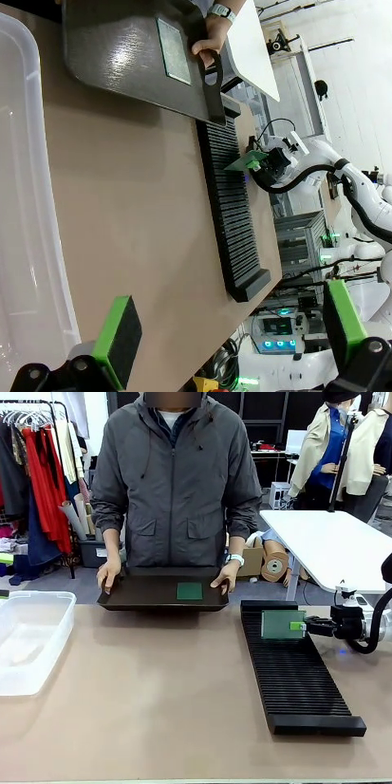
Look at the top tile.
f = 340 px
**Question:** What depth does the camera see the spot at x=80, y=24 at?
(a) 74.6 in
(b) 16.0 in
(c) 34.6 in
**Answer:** b

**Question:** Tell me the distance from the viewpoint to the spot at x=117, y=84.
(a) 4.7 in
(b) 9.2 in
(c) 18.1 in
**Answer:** c

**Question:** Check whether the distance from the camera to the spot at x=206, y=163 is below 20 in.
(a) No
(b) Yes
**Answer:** a

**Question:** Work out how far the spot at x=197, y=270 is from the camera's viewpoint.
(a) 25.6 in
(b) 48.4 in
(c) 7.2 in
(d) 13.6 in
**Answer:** a

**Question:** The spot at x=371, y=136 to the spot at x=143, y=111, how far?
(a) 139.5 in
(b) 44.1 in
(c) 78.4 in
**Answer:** a

